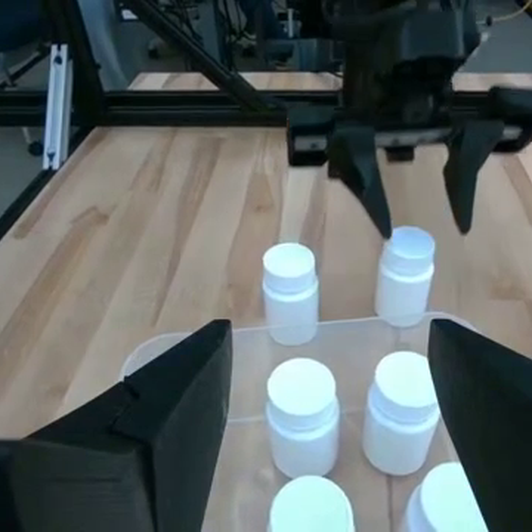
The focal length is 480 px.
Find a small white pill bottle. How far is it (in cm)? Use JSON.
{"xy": [290, 280], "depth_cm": 32.3}
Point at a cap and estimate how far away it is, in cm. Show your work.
Pixel: (309, 509)
Edge pixels: (272, 503), (349, 503)
Apparent size = 349 - 272 = 77 px
True size ~ 3.3 cm
Distance from the camera = focal length * true size / apparent size = 480 * 3.3 / 77 = 20.6 cm
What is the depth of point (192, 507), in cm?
7.6
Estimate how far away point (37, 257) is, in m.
0.449
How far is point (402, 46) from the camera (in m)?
0.297
